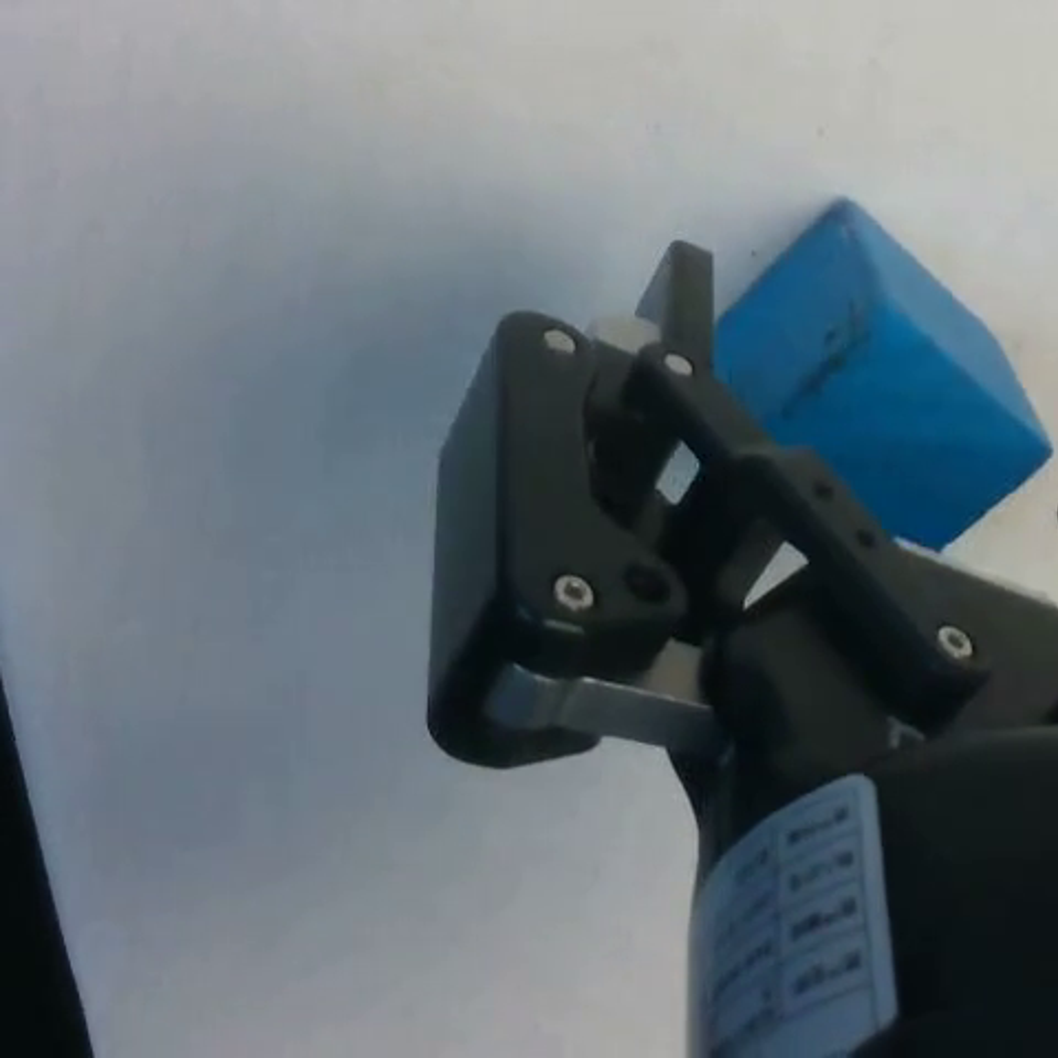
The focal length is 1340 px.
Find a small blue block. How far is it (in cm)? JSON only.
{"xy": [860, 362], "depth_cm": 24.2}
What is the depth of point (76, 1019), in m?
0.42
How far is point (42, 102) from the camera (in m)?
0.26
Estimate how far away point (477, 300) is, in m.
0.29
